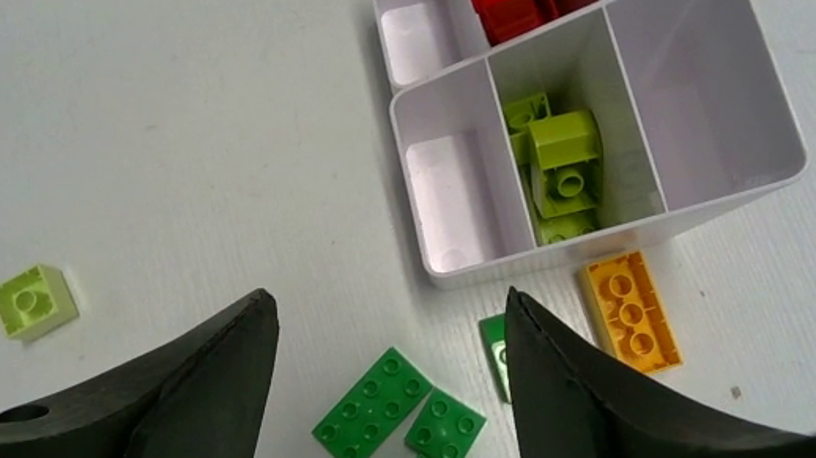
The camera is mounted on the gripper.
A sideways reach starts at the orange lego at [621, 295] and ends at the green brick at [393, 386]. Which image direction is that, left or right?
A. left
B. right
A
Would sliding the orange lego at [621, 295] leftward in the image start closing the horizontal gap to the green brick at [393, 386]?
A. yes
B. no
A
